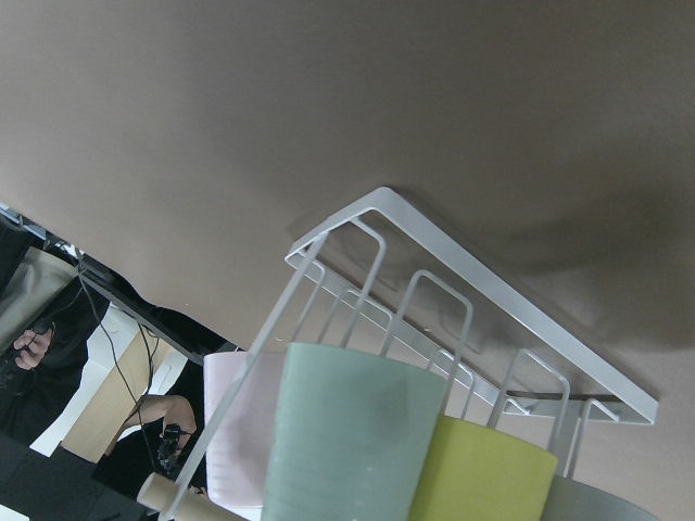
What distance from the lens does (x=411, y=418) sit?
0.20 m

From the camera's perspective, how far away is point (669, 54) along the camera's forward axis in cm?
14.0

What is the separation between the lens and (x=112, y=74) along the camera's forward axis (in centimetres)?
28.3

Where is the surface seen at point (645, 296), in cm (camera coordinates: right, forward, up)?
(13.6, 23.1, -1.5)

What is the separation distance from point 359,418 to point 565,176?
0.401 feet

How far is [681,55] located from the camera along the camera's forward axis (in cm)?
13.8

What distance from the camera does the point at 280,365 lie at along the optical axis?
0.29 m

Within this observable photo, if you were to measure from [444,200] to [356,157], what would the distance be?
1.85 inches

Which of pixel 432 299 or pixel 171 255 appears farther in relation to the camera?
pixel 171 255

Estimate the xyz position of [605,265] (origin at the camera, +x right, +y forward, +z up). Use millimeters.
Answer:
(115, 226, -1)

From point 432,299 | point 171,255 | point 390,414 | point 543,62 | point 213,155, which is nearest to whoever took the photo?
point 543,62

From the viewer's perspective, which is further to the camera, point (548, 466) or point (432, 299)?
point (432, 299)

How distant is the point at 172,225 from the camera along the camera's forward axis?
44.8cm

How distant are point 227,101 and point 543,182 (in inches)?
6.14

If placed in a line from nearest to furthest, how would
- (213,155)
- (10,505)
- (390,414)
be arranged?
(390,414), (213,155), (10,505)

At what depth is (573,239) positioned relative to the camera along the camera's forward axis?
0.725ft

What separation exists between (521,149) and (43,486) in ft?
4.30

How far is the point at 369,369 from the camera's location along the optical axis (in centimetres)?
19.8

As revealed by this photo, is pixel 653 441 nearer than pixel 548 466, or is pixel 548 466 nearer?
pixel 548 466

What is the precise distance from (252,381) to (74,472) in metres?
1.13

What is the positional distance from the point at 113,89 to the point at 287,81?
135 millimetres

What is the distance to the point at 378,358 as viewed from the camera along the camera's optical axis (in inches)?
7.84

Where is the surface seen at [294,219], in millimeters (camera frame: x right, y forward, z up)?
(-35, 328, 28)
